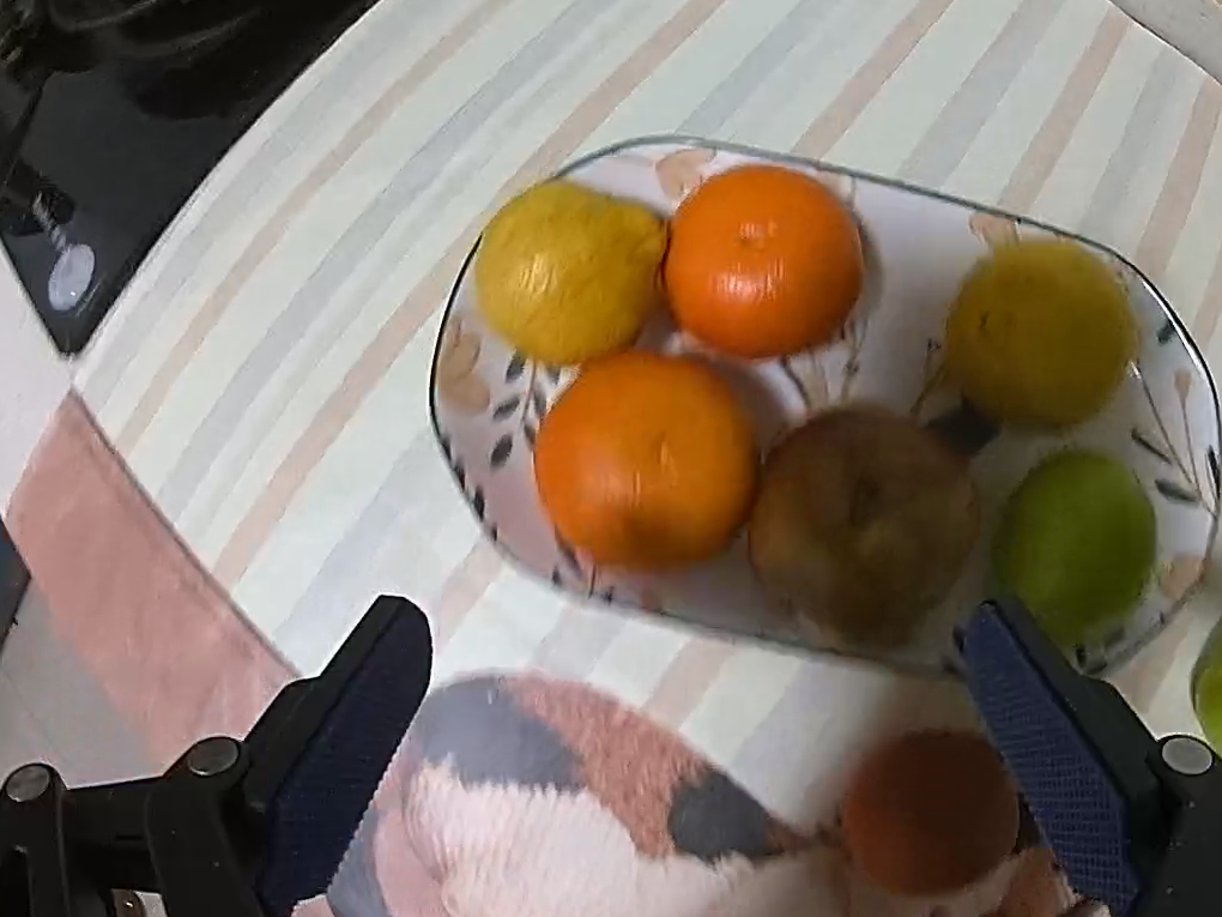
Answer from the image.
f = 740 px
**Question:** Is it true or false that the green fruit located at [1077, 536] lies on the side of the brown fruit located at [864, 522] opposite the left?
**Answer:** true

**Question:** Tap the green fruit located at [1077, 536] on its right side, camera view. Does the green fruit located at [1077, 536] end up closer or farther, relative to the printed cat located at [689, 875]?
**Answer:** closer

**Question:** Is the floral plate located at [1185, 410] more or less of a hazard to an arm working on the left side of the view than to one on the right?
**Answer:** less

**Question:** If the image centre were the origin and the x-axis pointed right, would the brown fruit located at [864, 522]'s x value be positive or negative?
**Answer:** positive

**Question:** If rows were numbered upward starting from the bottom edge, which of the green fruit located at [1077, 536] or the printed cat located at [689, 875] would be in a higher-numbered row?
**Answer:** the green fruit

